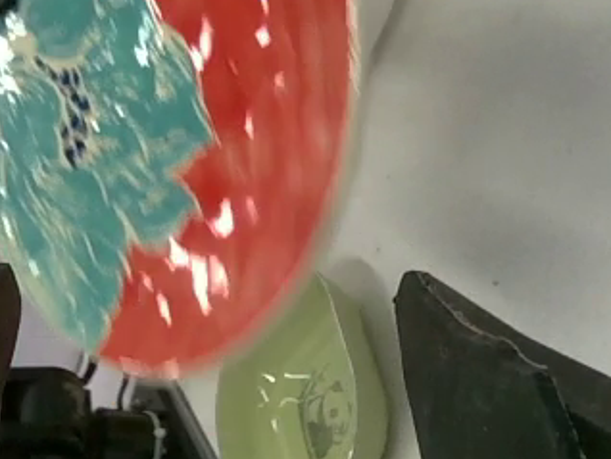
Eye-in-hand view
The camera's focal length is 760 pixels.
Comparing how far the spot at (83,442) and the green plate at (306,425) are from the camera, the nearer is the green plate at (306,425).
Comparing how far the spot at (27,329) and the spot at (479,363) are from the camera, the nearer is the spot at (479,363).
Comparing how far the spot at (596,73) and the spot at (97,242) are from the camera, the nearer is the spot at (97,242).
